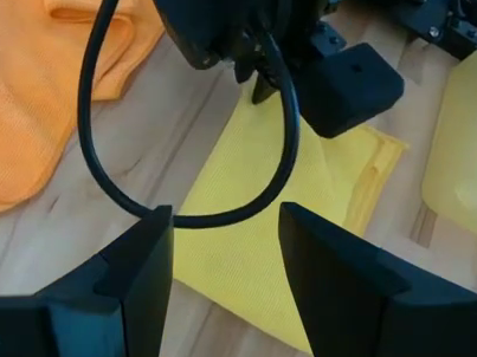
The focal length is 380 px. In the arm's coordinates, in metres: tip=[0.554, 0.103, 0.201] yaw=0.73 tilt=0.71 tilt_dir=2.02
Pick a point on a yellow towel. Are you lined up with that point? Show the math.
Yellow towel: at (229, 260)
Going straight down, the gripper lands at: (144, 261)
Gap right in the picture ≈ 0.067 m
Gap up in the picture ≈ 0.002 m
Picture right, in the arm's axes = (cos(yaw), sin(yaw)) = (cos(0.73), sin(0.73)) = (0.745, 0.667)
Picture up, in the arm's axes = (-sin(yaw), cos(yaw)) = (-0.667, 0.745)
Move = gap right · picture right + gap up · picture up = 0.067 · (0.745, 0.667) + 0.002 · (-0.667, 0.745) = (0.049, 0.046) m
Goal = tip + move = (0.554, 0.103) + (0.049, 0.046) = (0.603, 0.149) m
Length of the move = √(0.049² + 0.046²) = 0.067 m
Lined up (within 0.02 m)? 0.067 ≥ 0.02, so no
